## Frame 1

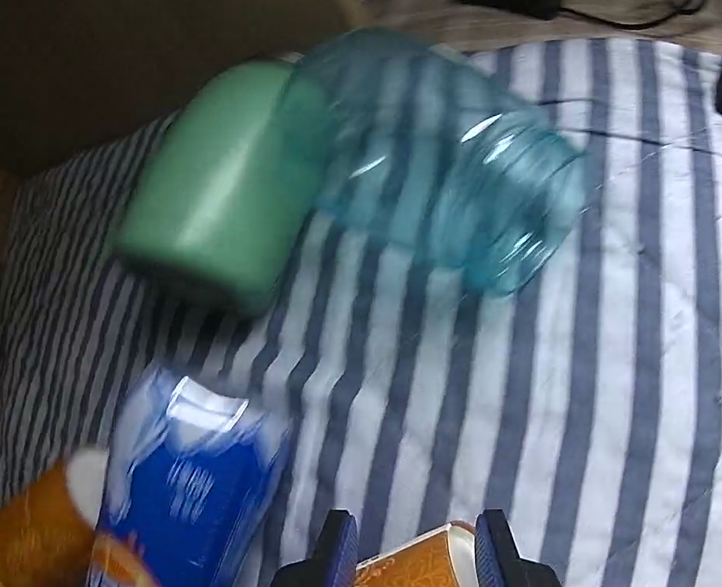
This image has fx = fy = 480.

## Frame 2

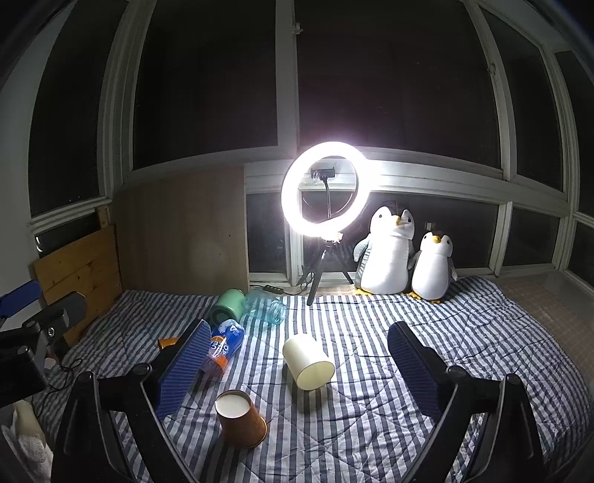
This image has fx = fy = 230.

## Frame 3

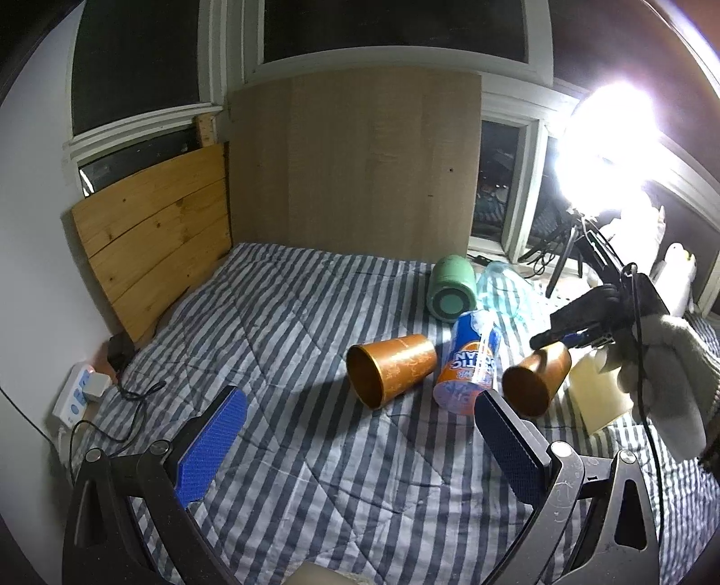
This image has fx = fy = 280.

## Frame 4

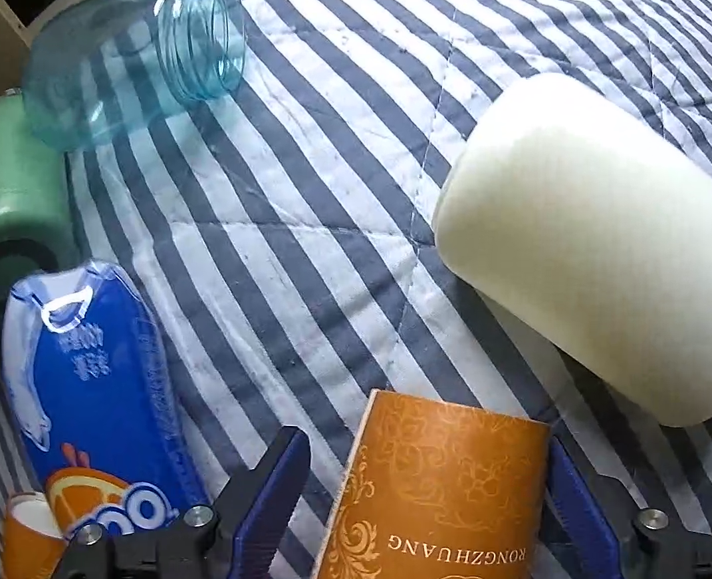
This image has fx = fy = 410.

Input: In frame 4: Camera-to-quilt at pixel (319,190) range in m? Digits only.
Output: 0.164
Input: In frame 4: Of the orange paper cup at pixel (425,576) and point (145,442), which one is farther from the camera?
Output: point (145,442)
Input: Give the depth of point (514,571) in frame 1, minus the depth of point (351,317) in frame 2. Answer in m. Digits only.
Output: -0.527
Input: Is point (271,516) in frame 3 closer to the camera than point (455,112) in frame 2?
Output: Yes
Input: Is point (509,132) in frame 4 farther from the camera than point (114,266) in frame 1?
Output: No
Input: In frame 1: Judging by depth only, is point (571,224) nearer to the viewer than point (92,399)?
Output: Yes
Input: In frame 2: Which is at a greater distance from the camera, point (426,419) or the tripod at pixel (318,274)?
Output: tripod at pixel (318,274)
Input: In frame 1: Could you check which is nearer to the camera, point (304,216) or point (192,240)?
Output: point (192,240)
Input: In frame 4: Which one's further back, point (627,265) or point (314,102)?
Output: point (314,102)
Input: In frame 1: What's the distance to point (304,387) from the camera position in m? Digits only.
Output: 0.200
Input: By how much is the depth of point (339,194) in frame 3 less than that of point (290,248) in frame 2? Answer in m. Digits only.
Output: 0.249
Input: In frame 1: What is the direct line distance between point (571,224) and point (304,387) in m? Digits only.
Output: 0.127
